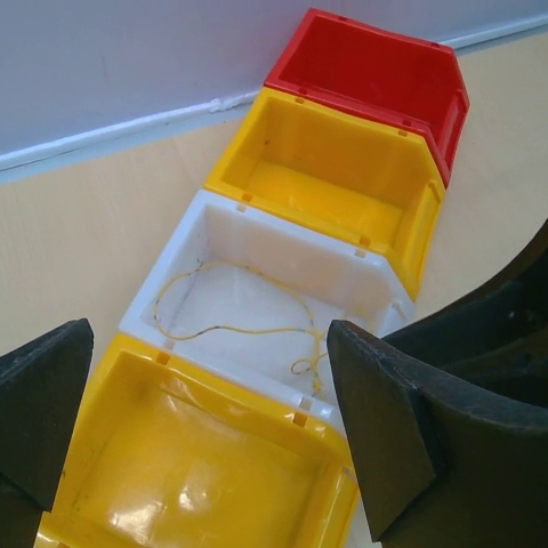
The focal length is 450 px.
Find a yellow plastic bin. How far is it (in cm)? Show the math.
Pixel: (356, 179)
Edge pixels: (243, 124), (433, 226)
Apparent size = sqrt((433 - 243)^2 + (226 - 124)^2) = 216 px
Actual size ≈ 17.8 cm
Depth = focal length * actual size / apparent size = 450 * 17.8 / 216 = 37.1 cm
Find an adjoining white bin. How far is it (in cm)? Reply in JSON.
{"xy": [341, 280], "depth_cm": 33.2}
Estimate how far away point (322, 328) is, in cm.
36.0
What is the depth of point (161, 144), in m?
0.449
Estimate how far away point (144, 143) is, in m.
0.459
